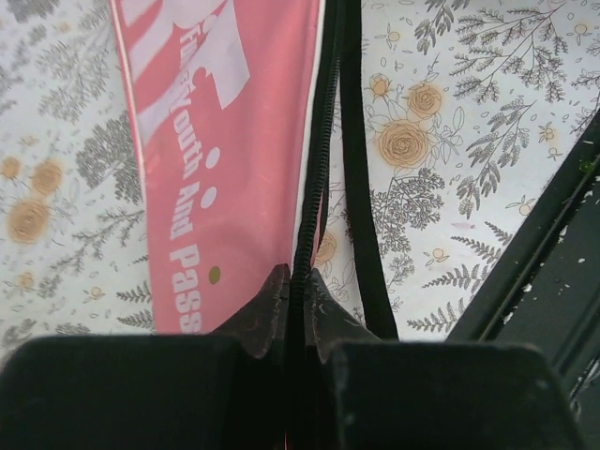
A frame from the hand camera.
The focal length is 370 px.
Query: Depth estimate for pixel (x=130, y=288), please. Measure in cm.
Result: 29.5 centimetres
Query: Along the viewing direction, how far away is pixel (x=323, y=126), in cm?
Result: 14.8 centimetres
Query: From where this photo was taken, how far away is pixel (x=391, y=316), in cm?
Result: 26.6 centimetres
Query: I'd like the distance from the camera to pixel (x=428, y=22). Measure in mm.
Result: 309 millimetres
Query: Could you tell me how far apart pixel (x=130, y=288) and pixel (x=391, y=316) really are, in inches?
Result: 8.1 inches
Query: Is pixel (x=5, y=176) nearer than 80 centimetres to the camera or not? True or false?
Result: True
